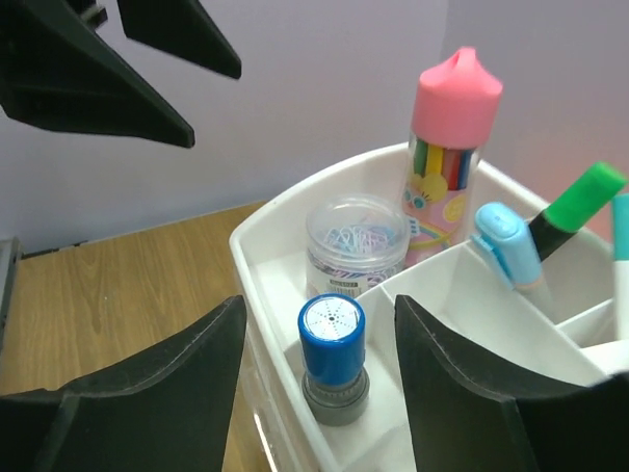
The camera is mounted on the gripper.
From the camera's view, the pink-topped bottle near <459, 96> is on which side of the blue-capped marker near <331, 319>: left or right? right
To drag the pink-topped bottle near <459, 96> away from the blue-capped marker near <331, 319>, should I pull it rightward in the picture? yes
